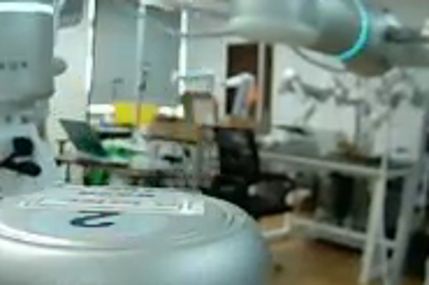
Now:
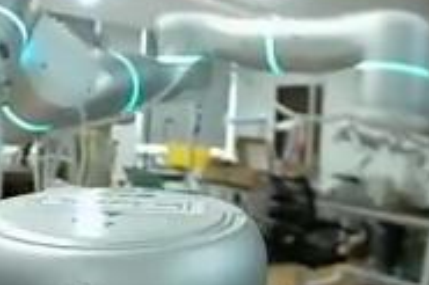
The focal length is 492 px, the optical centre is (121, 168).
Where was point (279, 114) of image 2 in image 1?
[229, 72]
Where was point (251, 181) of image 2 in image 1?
[197, 136]
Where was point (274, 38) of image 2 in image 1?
out of view
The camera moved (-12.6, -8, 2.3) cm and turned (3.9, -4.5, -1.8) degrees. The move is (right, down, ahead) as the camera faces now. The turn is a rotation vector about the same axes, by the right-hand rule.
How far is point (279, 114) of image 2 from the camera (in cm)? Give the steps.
Same point in image 1: (229, 72)
Lens distortion: too large to triangulate
Depth ≈ 563.5 cm
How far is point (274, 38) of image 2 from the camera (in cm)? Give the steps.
Same point in image 1: out of view, so can't triangulate
Depth ≈ 72.6 cm
